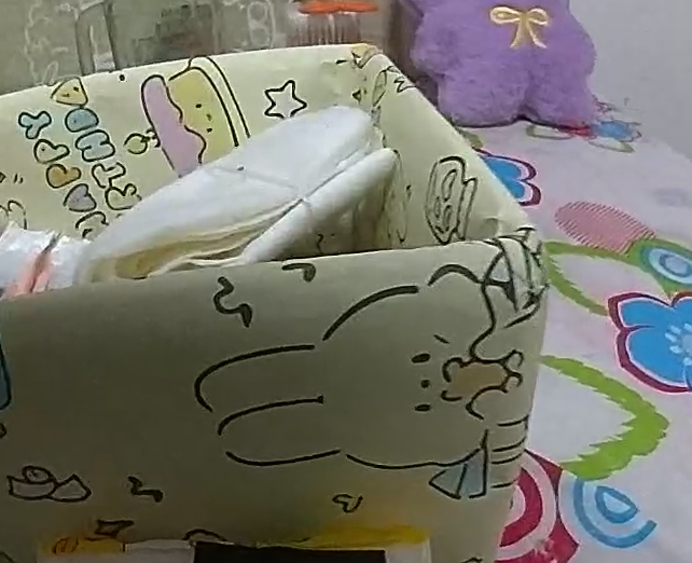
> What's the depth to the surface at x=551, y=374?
224 mm
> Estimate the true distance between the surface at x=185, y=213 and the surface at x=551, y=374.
135 mm
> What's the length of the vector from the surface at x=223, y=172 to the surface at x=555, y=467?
128 mm
